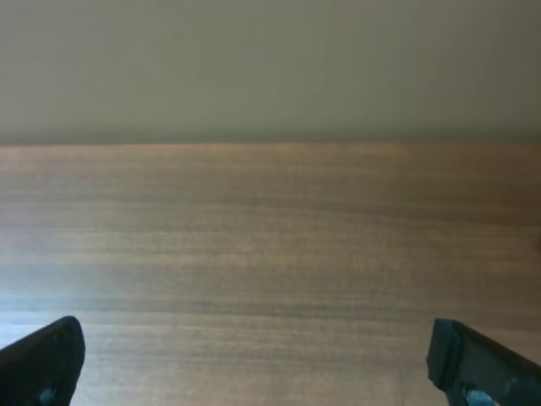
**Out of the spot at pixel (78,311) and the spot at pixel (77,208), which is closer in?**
The spot at pixel (78,311).

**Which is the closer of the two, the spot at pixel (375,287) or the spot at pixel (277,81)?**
The spot at pixel (375,287).

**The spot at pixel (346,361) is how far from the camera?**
Roughly 0.333 m.

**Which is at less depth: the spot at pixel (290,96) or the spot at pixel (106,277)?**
The spot at pixel (106,277).

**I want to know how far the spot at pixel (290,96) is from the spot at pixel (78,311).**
Roughly 0.338 m.

